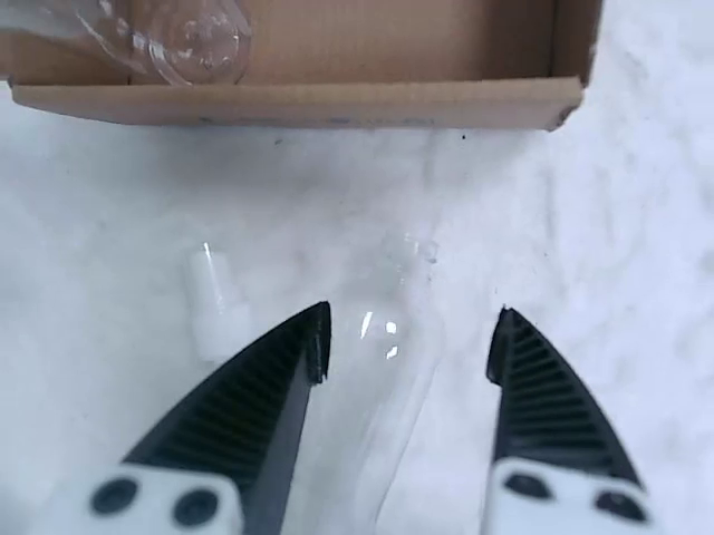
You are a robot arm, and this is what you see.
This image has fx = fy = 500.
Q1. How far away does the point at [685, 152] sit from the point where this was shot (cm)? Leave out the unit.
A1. 16.2

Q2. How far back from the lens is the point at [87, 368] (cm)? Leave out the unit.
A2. 21.9

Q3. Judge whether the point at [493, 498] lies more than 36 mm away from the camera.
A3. yes

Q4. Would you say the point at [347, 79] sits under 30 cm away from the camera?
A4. yes

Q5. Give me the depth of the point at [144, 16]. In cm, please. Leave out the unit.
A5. 19.0

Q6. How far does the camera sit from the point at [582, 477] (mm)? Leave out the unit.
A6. 80

